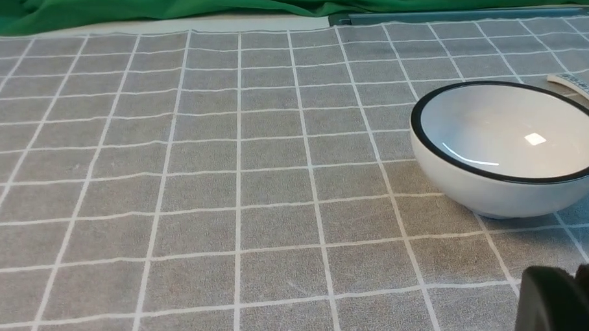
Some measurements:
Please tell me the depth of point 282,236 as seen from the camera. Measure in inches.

13.3 in from the camera.

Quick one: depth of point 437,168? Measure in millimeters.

The camera is 313 mm from point 437,168.

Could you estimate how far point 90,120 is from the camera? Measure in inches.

Close to 17.7 in.

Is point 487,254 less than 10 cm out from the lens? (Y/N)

N

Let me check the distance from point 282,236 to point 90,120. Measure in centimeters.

Close to 19.7 cm.

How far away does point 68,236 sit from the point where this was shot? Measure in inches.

Looks like 13.5 in.

